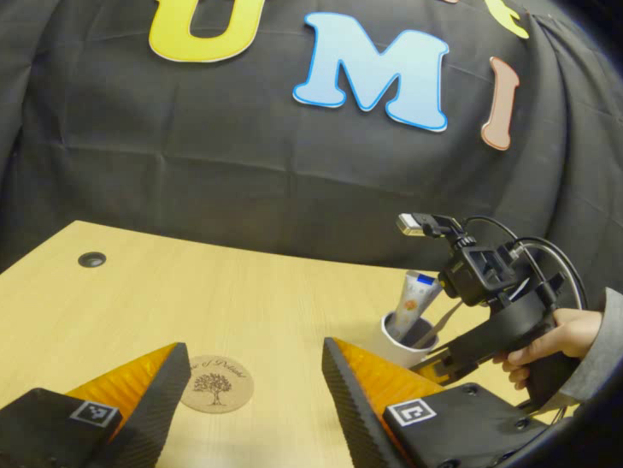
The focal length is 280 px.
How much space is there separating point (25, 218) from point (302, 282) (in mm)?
1048

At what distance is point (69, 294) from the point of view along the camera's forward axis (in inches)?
12.52

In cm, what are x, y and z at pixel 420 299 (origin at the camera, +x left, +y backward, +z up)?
(-14.1, -32.0, -9.3)

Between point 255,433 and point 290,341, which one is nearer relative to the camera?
point 255,433

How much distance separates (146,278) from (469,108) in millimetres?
1013

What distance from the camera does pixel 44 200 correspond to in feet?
1.956

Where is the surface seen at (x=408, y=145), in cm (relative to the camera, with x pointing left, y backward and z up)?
(-28.1, -70.2, 27.5)

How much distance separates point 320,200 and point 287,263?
8.48 inches

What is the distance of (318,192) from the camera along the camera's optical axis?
0.723m

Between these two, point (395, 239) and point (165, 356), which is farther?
point (395, 239)

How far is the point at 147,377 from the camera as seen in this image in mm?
89

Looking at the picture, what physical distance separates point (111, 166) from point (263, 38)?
0.603 meters

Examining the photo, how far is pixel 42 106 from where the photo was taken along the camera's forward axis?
0.469 meters

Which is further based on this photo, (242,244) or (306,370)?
(242,244)

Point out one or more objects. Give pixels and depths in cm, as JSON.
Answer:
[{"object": "coaster", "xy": [217, 383], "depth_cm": 29.2}, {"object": "cup", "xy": [397, 349], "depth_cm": 30.0}]

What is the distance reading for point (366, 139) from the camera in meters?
0.687

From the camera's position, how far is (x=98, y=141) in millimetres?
573

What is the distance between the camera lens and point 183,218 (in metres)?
0.696
